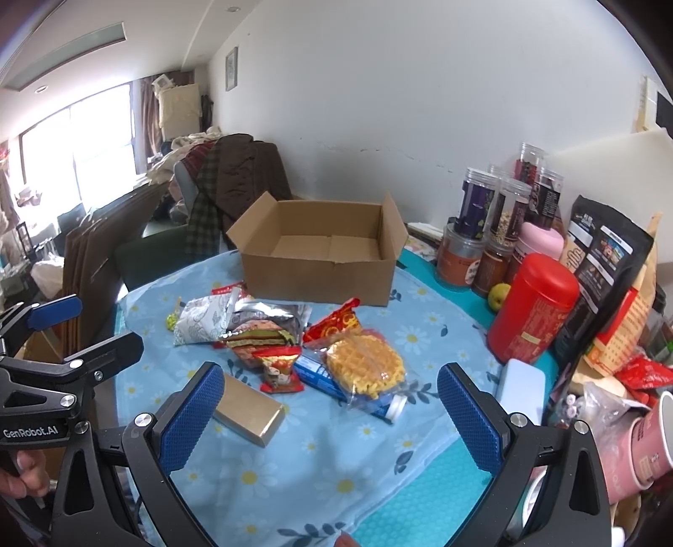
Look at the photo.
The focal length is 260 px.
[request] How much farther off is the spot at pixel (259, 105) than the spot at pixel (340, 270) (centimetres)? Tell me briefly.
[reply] That's about 91 cm.
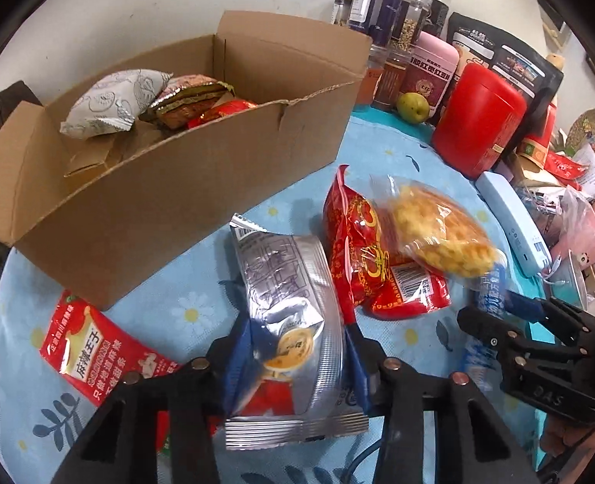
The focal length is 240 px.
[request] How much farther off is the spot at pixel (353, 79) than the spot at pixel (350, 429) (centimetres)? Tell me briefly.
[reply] That's about 7 cm.
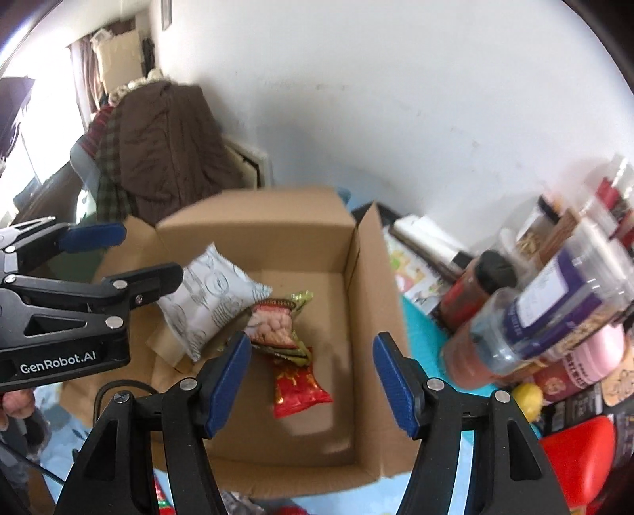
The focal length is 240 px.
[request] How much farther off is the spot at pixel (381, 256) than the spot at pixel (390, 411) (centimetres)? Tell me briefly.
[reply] That's about 6 cm.
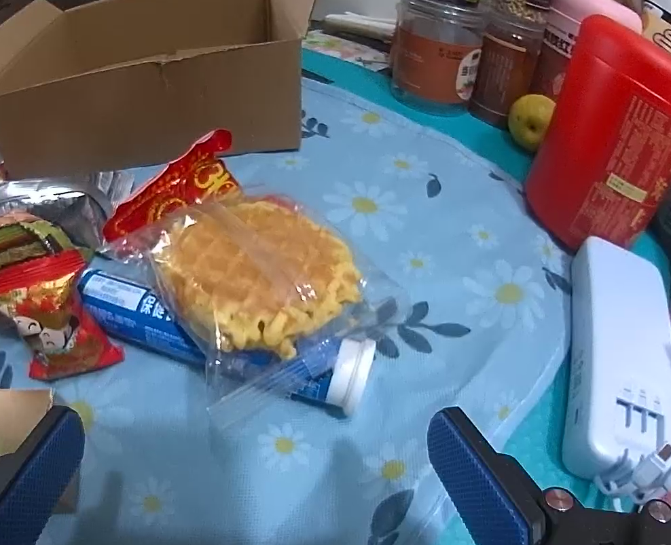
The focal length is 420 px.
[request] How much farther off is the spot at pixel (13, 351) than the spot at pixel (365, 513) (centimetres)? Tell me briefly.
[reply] That's about 3 cm.
